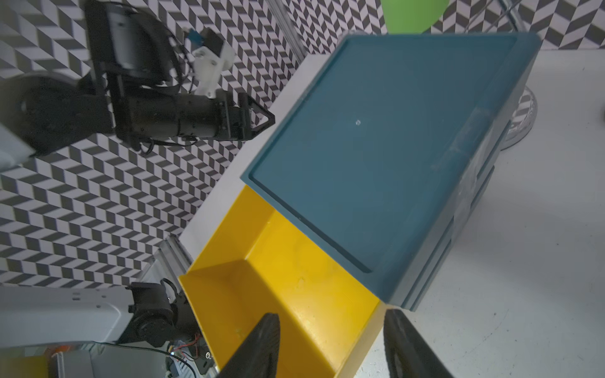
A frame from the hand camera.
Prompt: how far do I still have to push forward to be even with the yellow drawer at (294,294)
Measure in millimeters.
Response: about 108 mm

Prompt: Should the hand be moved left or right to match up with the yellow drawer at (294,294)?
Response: left

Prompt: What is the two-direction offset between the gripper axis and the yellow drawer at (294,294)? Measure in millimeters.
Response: 24 mm left / 116 mm down

